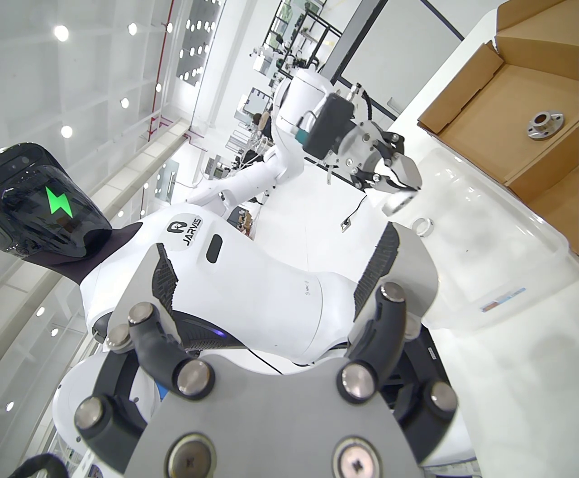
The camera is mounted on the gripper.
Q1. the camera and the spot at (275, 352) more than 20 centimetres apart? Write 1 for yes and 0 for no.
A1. 1

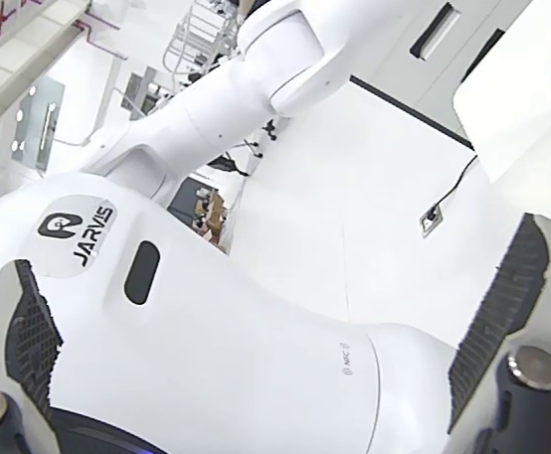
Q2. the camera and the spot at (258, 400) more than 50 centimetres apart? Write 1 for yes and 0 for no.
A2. 0

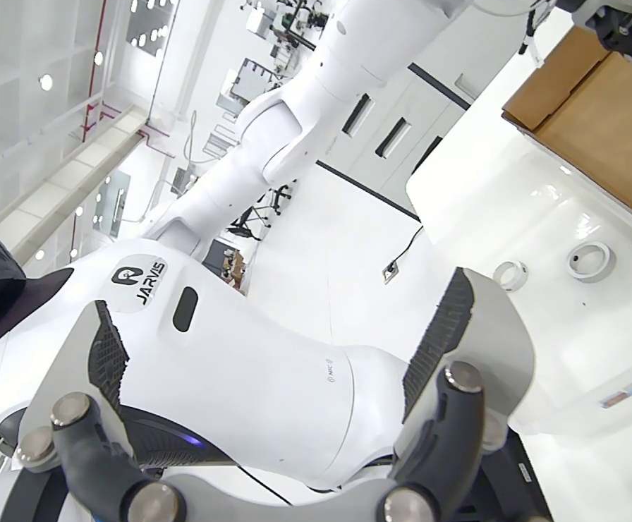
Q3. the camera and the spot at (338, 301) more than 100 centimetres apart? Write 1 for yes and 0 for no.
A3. 1

